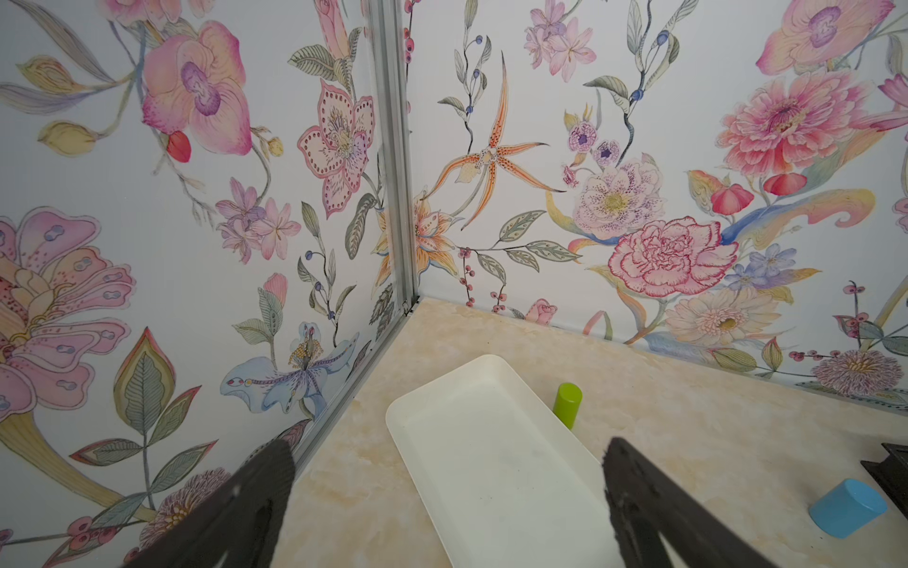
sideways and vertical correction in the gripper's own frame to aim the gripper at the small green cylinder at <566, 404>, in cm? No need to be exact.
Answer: Right by 15 centimetres, down by 23 centimetres
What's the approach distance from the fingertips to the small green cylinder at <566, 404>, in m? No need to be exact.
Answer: About 0.23 metres
